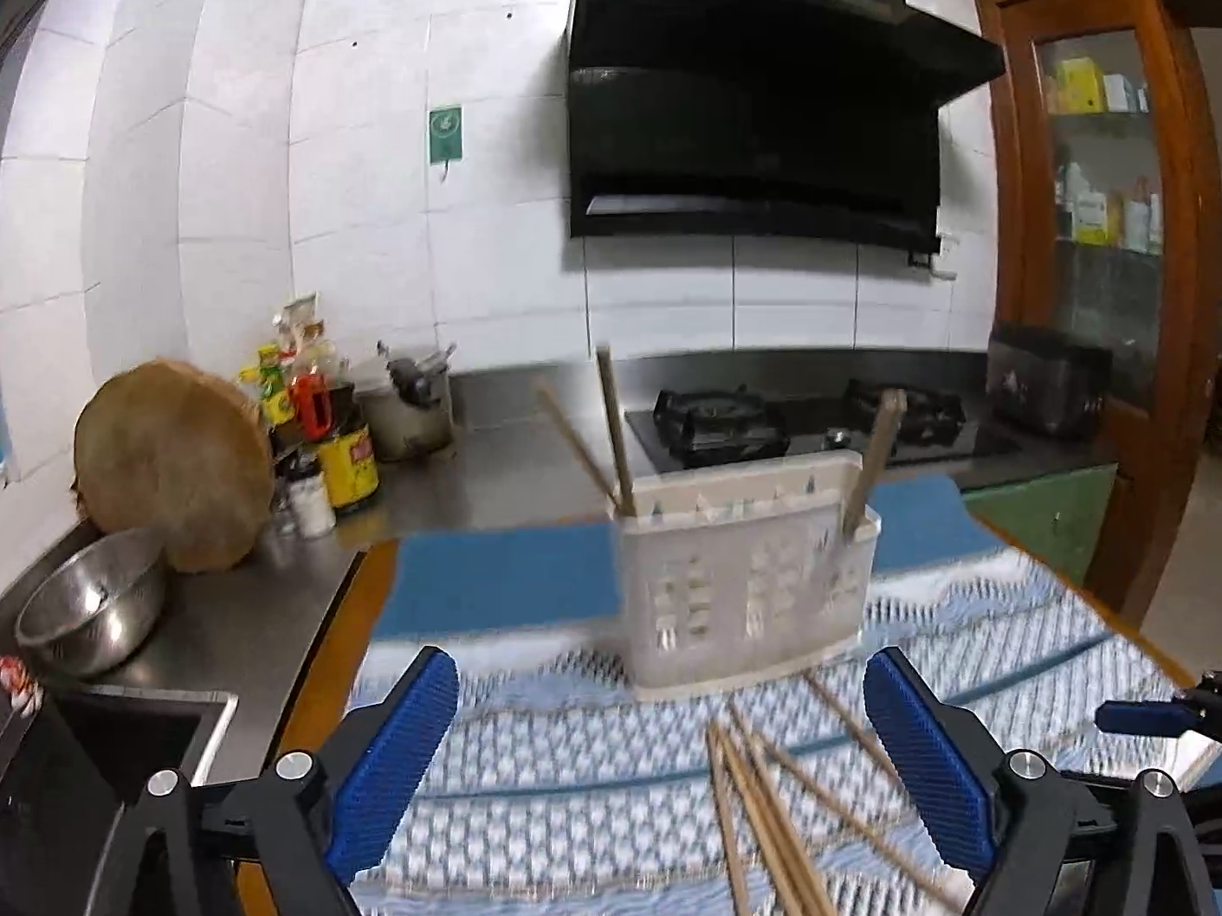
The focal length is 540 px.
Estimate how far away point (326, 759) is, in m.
0.068
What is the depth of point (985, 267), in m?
1.228
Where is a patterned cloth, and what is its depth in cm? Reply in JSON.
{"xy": [546, 896], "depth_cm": 22.9}
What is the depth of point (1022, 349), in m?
0.978
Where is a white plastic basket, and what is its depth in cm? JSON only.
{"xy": [729, 587], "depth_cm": 34.1}
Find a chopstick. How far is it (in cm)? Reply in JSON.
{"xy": [714, 744], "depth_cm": 32.6}
